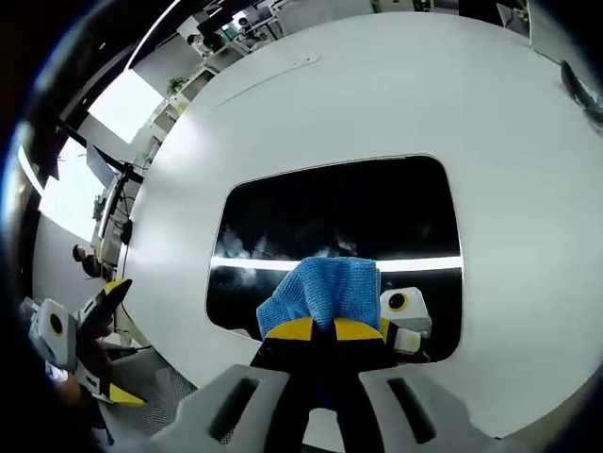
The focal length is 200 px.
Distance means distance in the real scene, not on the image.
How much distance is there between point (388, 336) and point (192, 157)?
444mm

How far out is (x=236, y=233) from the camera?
0.20m

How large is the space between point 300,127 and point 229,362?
27.9 centimetres

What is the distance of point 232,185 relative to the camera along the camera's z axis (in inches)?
9.32

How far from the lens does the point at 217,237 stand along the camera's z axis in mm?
209

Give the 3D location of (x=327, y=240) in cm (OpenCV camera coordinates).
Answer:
(1.1, 0.8, 15.3)

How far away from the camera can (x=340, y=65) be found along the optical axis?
0.26 metres

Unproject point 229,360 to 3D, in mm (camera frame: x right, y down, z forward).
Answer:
(-83, 130, 153)

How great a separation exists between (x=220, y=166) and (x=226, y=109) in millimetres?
227

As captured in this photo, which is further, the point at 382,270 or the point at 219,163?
the point at 219,163

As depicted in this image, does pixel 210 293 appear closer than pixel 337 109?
Yes

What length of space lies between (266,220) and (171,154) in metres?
0.52

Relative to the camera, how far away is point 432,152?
0.477ft

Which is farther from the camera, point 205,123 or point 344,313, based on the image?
point 205,123

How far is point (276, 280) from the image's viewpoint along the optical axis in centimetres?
15.8

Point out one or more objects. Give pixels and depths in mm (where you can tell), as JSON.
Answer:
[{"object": "blue cloth", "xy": [323, 292], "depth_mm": 105}, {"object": "mirror", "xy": [358, 217]}]

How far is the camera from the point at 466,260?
10.6 centimetres

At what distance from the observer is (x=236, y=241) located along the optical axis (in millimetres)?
193
